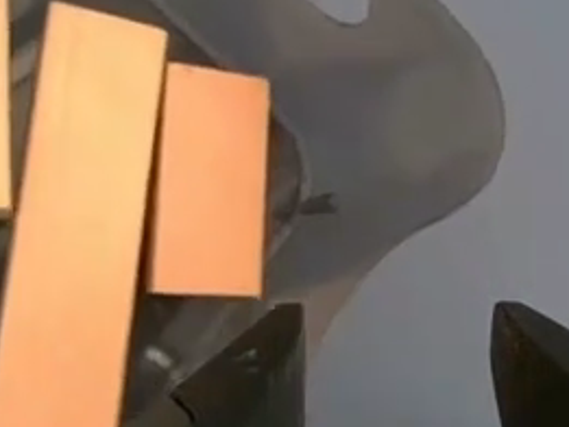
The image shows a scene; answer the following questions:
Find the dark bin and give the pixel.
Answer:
[371, 107]

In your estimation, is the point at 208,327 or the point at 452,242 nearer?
the point at 208,327

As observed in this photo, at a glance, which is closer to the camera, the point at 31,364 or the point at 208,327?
the point at 31,364

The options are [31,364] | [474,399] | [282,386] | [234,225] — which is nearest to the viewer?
[282,386]

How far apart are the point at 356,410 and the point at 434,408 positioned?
0.096ft

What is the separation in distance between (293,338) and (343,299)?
0.424ft

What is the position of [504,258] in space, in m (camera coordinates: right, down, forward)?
(0.078, 0.016, 0.245)

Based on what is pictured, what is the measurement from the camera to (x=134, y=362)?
0.19 meters

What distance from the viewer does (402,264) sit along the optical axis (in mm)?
229

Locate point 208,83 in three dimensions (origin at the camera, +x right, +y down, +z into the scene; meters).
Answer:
(-0.020, -0.034, 0.189)

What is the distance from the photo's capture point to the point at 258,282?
18.8 centimetres

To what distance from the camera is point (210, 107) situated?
0.618ft

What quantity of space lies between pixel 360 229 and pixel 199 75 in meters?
0.07

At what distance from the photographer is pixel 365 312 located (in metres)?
0.22

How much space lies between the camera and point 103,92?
0.574 ft

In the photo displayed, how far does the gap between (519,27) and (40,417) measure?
0.21 metres

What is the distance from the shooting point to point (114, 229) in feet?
0.57

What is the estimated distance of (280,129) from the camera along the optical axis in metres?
0.22
